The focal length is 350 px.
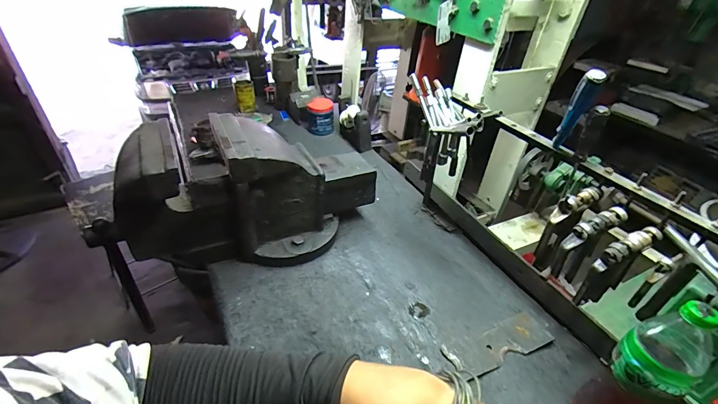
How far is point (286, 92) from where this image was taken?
136.7 cm

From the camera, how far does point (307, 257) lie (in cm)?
76.8

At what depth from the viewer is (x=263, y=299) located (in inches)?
26.96

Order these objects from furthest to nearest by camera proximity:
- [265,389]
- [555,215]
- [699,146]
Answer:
[699,146] → [555,215] → [265,389]

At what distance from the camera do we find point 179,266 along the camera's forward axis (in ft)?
3.814

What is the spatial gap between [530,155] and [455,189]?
9.71 inches

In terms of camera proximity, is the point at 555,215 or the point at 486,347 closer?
the point at 555,215

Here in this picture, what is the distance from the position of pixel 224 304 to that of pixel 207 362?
37.5cm

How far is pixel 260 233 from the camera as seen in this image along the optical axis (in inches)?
28.99

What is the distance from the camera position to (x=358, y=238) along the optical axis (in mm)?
850

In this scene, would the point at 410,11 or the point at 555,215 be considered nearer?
the point at 555,215

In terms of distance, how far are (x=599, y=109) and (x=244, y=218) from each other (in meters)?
0.617

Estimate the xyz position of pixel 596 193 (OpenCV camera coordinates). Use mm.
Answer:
(359, -13, 524)

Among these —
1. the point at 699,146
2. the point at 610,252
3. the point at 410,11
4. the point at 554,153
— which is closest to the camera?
the point at 610,252

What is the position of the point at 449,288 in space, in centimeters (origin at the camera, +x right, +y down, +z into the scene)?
(19.0, 18.3, 73.3)

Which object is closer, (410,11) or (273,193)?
(273,193)

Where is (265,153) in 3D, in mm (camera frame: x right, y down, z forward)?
(-169, -87, 625)

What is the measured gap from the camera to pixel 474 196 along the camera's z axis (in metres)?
1.426

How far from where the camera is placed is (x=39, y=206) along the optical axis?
6.868 feet

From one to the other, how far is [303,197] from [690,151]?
2332 mm

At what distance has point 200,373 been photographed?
0.308 metres

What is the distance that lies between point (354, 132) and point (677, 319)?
3.192ft

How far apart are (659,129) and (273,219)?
2.412 metres
